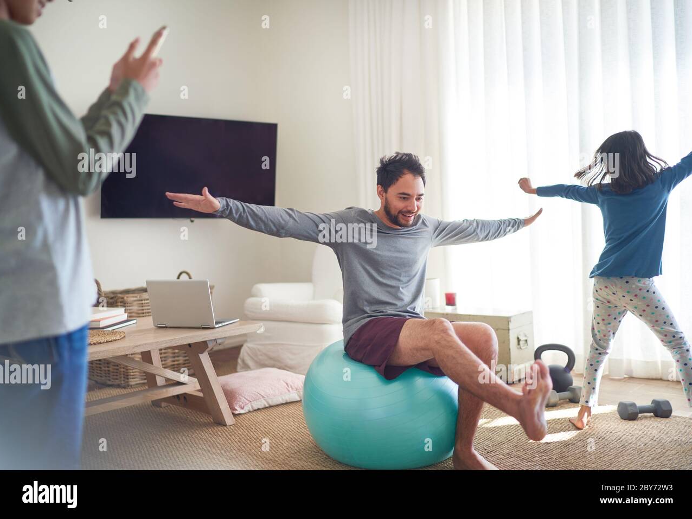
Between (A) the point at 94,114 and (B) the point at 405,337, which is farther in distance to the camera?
(B) the point at 405,337

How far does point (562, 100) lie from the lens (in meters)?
3.62

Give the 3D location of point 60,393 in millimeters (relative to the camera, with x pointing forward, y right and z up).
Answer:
(1015, -481, -226)

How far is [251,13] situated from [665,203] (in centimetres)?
362

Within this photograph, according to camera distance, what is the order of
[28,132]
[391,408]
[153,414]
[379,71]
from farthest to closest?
[379,71], [153,414], [391,408], [28,132]

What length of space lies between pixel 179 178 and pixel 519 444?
9.47 feet

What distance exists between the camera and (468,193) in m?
4.10

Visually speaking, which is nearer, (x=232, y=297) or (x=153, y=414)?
(x=153, y=414)

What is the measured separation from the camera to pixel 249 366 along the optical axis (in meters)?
3.86

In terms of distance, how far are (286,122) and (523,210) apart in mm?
2141

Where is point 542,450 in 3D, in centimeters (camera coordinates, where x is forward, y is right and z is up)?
(233, 76, -74)

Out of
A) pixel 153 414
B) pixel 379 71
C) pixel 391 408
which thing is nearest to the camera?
pixel 391 408

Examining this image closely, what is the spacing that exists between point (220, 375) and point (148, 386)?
66 cm

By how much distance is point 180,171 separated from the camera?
13.7 ft

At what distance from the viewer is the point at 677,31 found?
10.4 ft

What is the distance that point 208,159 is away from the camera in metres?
4.32

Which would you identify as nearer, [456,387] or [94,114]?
[94,114]

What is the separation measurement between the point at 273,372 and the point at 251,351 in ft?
1.62

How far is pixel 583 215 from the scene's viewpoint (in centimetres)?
350

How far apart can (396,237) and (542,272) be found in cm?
168

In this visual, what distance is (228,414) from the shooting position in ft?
9.32

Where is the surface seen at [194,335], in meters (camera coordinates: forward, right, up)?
(2.63, -0.66, -0.33)

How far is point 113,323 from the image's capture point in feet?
9.12
